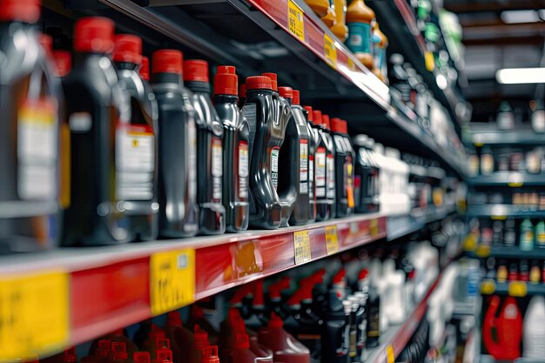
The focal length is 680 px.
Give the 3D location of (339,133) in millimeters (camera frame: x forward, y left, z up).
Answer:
(1983, -194, 139)

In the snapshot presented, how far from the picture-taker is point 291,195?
1.45m

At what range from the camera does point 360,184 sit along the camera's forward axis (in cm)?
223

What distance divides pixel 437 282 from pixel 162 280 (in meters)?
3.84

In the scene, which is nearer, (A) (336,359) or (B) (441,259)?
(A) (336,359)

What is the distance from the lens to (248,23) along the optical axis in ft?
4.97

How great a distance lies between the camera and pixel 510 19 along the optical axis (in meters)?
6.28

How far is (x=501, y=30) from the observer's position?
6.54m

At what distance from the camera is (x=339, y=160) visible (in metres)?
1.92

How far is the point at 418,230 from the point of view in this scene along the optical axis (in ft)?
15.5

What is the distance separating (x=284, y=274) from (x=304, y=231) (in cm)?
111

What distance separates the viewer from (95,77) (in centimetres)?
72

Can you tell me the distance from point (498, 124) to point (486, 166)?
457mm

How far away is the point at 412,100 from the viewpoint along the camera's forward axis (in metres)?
3.25

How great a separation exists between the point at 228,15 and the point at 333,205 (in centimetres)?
61

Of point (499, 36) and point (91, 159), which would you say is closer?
point (91, 159)

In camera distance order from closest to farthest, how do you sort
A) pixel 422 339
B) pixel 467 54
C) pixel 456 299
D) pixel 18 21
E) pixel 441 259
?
pixel 18 21
pixel 422 339
pixel 441 259
pixel 456 299
pixel 467 54

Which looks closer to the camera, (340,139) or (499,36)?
(340,139)

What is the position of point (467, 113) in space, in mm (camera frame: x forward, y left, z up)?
(7074, -2029, 705)

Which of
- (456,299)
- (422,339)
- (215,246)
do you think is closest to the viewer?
(215,246)

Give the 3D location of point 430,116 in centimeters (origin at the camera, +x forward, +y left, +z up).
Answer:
(397, -92, 38)

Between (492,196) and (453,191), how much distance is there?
3.43ft

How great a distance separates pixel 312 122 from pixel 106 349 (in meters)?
0.84
